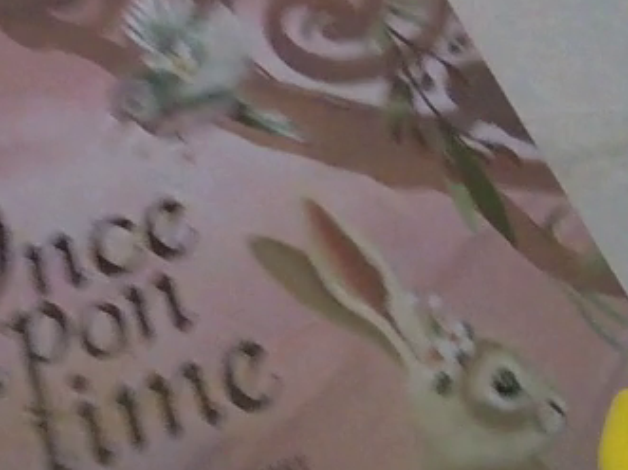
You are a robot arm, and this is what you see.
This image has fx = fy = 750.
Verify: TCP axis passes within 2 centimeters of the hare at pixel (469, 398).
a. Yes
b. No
b. No
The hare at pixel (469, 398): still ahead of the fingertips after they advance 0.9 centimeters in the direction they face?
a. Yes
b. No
a. Yes
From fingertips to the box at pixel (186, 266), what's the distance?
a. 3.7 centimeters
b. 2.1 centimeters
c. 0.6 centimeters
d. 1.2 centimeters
a. 3.7 centimeters
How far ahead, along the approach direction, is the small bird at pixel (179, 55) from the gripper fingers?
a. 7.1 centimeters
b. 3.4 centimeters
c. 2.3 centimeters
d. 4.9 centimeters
a. 7.1 centimeters
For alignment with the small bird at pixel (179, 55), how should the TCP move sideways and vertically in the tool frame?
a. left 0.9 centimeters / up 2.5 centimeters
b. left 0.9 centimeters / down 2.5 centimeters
a. left 0.9 centimeters / up 2.5 centimeters
